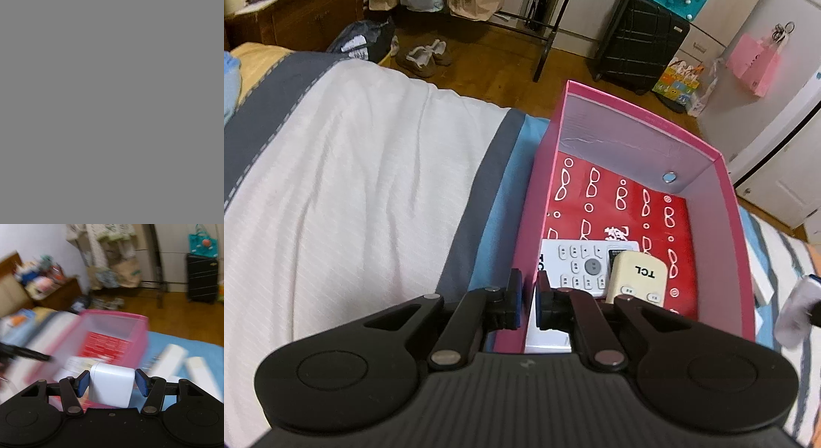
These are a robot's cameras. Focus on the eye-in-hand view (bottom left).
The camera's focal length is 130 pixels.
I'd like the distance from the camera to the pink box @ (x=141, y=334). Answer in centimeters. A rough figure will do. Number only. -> 31
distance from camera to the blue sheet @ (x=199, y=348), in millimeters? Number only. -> 318
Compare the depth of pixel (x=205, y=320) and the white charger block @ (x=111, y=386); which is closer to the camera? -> white charger block @ (x=111, y=386)
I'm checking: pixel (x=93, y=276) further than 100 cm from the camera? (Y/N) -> Y
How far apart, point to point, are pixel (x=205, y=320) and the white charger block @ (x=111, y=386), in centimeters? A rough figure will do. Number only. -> 120
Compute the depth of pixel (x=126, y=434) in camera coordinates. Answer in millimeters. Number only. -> 40
